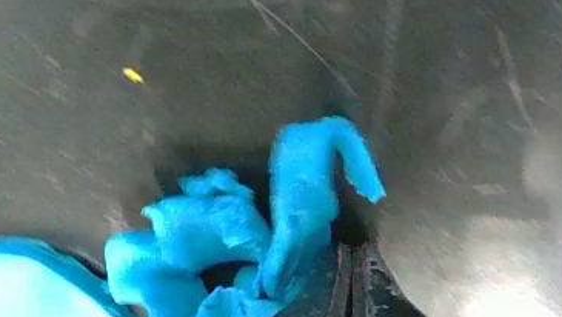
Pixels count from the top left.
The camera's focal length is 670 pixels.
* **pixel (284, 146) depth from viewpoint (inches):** 5.5
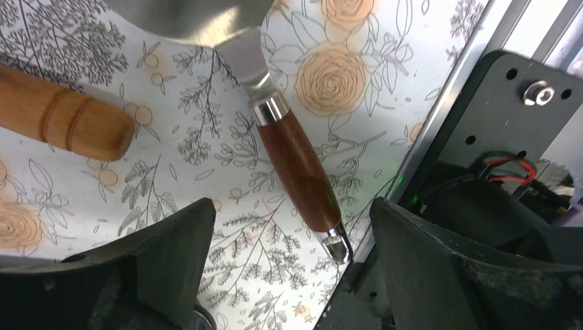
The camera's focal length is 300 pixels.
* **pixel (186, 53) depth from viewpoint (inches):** 5.9
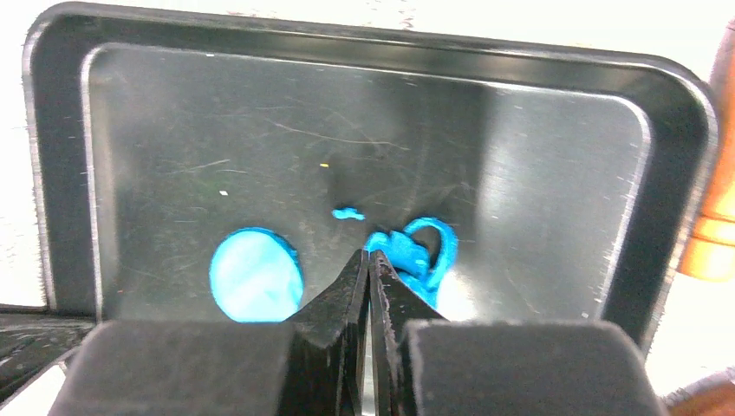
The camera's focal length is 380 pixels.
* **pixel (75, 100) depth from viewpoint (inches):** 8.8
